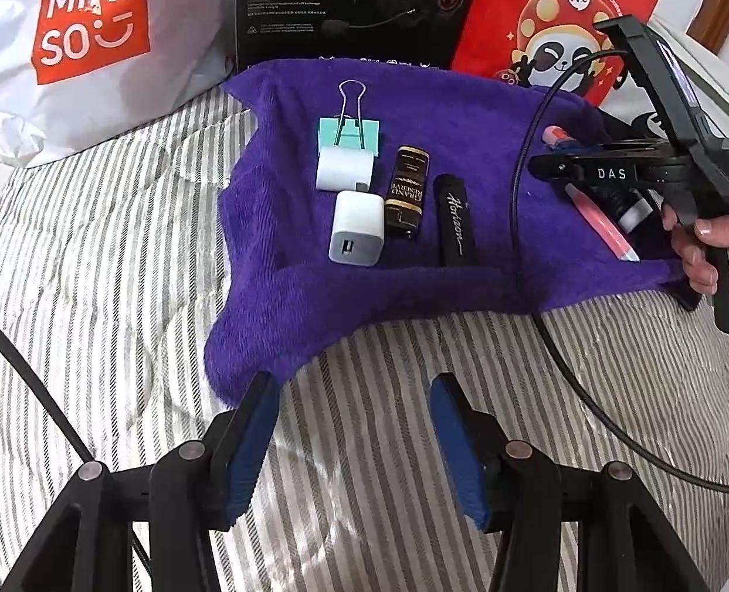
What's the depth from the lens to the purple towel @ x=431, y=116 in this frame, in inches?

10.9 inches

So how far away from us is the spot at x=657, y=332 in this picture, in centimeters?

21.9 centimeters

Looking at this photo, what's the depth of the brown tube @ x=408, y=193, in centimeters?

21.3 centimeters

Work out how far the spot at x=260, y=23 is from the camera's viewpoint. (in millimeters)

225 millimeters

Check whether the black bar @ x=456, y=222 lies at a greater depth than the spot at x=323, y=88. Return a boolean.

False

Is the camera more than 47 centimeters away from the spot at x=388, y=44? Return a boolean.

False

